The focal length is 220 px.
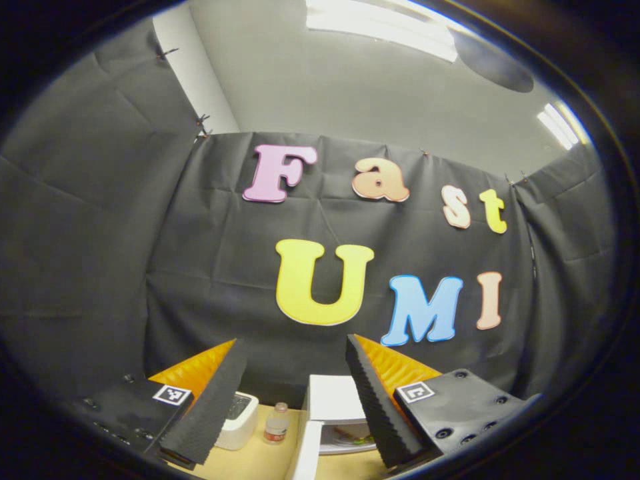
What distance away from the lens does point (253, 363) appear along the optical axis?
23.60 inches

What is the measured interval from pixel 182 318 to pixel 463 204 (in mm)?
1380

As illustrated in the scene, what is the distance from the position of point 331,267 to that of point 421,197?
0.572 meters

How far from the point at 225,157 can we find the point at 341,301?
89.4 centimetres

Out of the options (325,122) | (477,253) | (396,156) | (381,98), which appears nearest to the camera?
(477,253)

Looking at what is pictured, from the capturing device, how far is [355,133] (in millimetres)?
2273

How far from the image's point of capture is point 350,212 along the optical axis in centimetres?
85.2

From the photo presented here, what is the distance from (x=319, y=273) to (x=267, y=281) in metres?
0.187

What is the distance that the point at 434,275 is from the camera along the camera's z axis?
2.570 feet

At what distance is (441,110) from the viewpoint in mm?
1571

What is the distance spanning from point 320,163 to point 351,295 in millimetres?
670

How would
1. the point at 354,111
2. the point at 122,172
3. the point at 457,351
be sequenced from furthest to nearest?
1. the point at 354,111
2. the point at 457,351
3. the point at 122,172

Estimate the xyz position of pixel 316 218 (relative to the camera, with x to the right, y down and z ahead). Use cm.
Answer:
(-1.3, -9.7, 83.5)

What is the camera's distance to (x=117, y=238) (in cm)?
46.4

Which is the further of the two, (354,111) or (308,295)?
(354,111)

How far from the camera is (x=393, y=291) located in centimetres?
75.5

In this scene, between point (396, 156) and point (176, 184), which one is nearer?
point (176, 184)

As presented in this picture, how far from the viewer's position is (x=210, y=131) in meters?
1.007

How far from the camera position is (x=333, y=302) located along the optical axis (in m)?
0.720

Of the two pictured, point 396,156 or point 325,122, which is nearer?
point 396,156

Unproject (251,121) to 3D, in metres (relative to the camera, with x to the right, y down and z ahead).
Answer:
(-0.813, -1.713, 2.192)

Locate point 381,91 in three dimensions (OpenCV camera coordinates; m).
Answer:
(0.660, -1.652, 1.548)

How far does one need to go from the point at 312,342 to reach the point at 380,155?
100.4 centimetres
